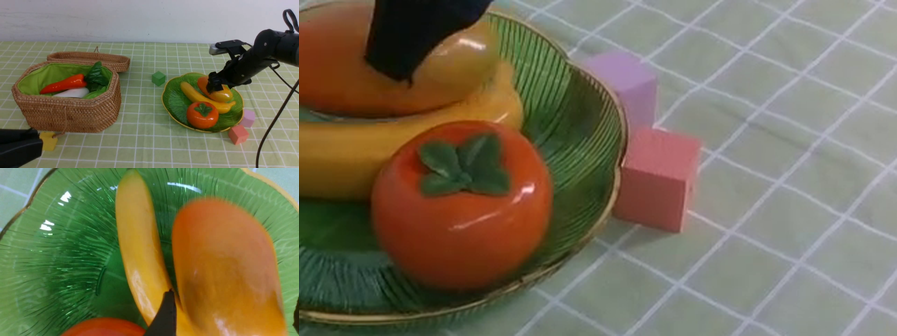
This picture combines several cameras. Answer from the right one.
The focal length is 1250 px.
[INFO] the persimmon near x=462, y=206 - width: 88 mm
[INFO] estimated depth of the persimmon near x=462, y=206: 587 mm
